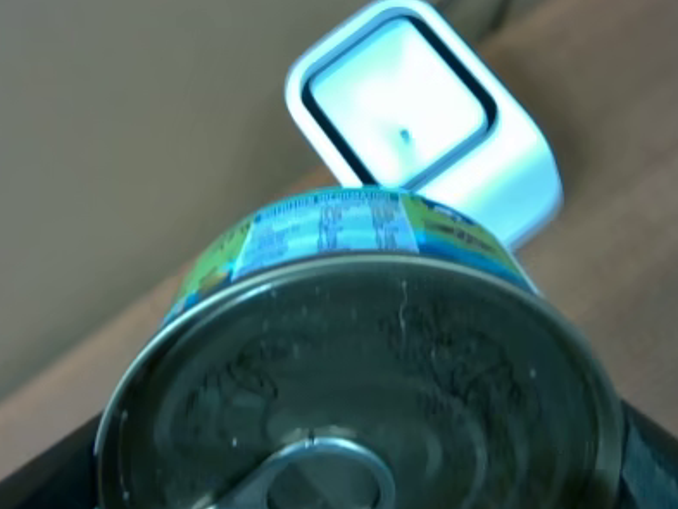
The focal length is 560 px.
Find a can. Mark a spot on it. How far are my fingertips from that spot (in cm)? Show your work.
Where the fingertips would meet: pixel (366, 427), depth ~ 9.5 cm
Can: pixel (364, 394), depth ~ 7.9 cm
Ahead = object depth - fingertip depth = 7.9 - 9.5 = -1.6 cm
Right of the fingertips ~ 0.0 cm
Down from the fingertips ~ -1.0 cm
Total distance = sqrt(ahead**2 + right**2 + down**2) = sqrt((-1.6)**2 + 0.0**2 + (-1.0)**2) = 1.9 cm
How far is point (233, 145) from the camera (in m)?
0.346
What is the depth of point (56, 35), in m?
0.252
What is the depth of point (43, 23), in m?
0.247
